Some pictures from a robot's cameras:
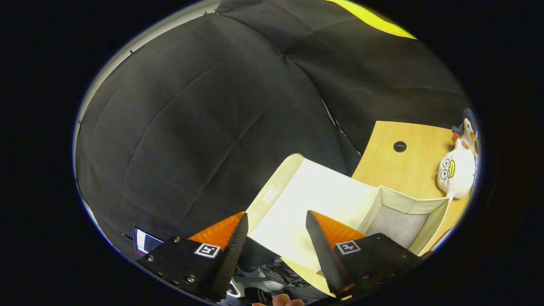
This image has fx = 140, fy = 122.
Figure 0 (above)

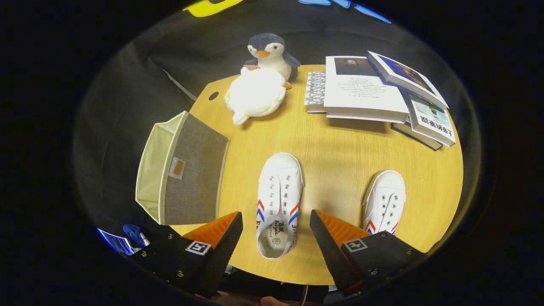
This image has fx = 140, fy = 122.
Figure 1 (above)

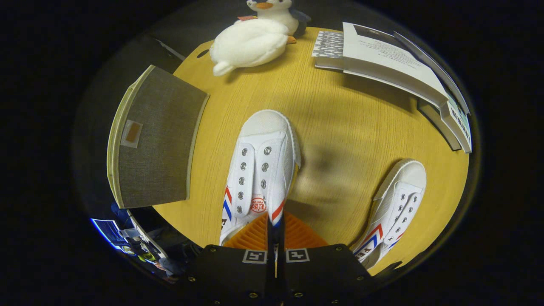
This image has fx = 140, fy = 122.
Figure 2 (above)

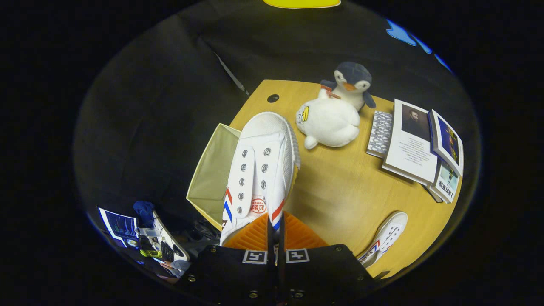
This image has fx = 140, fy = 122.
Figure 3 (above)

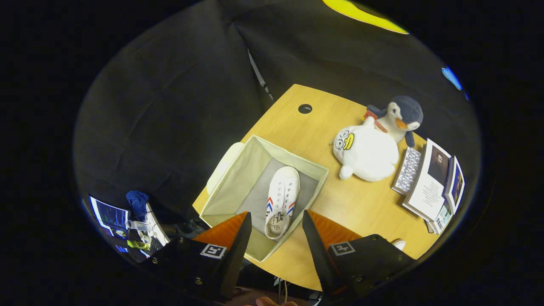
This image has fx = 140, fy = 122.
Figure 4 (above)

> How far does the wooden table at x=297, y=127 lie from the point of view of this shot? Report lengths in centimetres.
51.3
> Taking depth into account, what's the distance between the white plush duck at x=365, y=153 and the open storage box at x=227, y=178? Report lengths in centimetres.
34.3
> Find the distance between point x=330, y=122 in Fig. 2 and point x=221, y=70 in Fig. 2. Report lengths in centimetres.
22.9
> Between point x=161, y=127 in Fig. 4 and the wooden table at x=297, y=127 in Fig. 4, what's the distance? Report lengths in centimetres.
70.1
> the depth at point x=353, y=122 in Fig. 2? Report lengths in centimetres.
18.6
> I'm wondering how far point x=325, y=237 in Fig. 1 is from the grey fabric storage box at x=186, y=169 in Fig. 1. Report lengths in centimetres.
27.2
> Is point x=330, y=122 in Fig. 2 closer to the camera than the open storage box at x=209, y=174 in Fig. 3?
Yes
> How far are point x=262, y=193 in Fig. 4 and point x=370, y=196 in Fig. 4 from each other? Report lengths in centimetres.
33.7
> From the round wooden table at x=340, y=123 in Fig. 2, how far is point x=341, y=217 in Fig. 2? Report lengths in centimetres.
16.7
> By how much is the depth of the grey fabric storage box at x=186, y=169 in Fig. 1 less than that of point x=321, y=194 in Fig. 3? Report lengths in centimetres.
13.4
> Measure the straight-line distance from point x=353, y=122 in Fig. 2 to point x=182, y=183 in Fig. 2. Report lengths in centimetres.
34.3
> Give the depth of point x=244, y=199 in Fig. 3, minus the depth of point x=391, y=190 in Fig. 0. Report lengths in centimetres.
-7.0
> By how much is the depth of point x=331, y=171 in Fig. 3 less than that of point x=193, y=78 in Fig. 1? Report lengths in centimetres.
24.8
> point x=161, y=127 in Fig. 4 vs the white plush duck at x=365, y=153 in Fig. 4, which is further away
point x=161, y=127 in Fig. 4
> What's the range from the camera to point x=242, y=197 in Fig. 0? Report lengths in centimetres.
69.6
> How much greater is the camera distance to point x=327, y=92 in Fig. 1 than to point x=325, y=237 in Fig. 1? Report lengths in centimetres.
14.6
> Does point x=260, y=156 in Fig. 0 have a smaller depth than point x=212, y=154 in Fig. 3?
No
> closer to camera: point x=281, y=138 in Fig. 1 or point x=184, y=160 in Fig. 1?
point x=184, y=160 in Fig. 1
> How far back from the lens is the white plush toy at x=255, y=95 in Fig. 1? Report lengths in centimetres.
29.2
